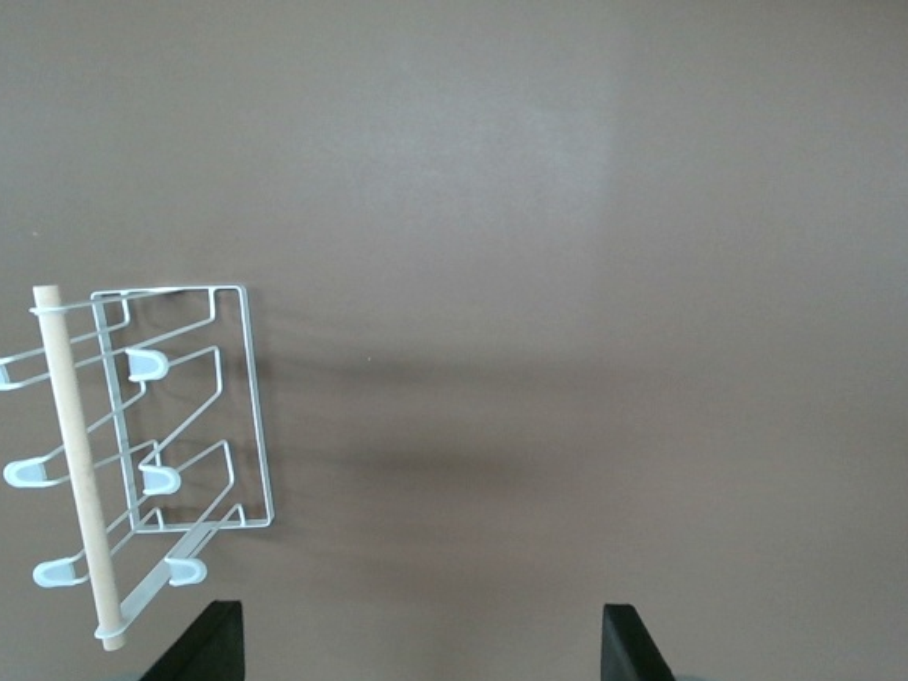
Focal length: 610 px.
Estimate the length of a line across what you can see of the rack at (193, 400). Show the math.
Actual span ≈ 19.9 cm
Opposite edges: (3, 476), (264, 444)
Span in the image = √((264 − 3)² + (476 − 444)²) = 263 px
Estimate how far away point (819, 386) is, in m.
0.551
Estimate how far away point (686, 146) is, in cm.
50.0
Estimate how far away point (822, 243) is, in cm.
52.0
